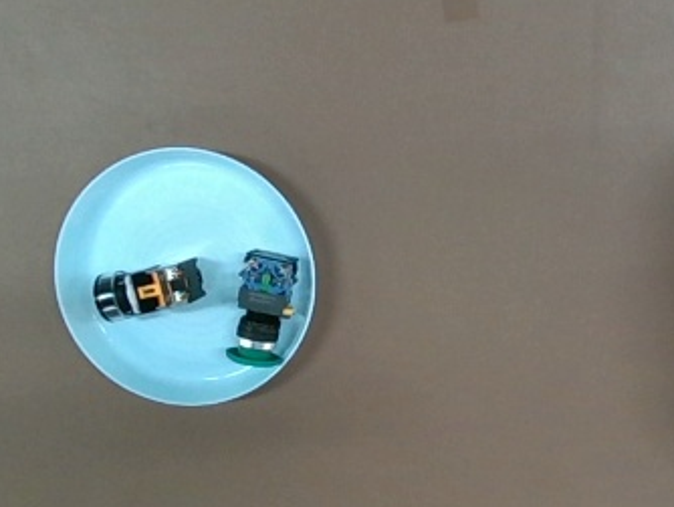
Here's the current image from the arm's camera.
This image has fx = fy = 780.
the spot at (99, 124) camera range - 584 millimeters
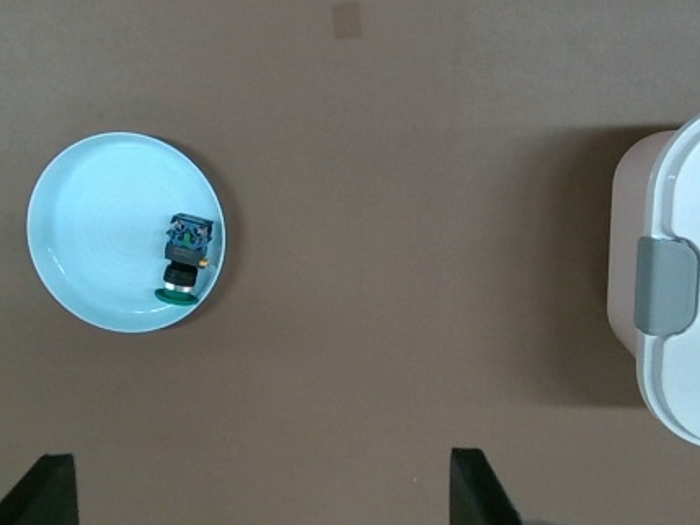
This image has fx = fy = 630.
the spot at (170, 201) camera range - 567 millimeters
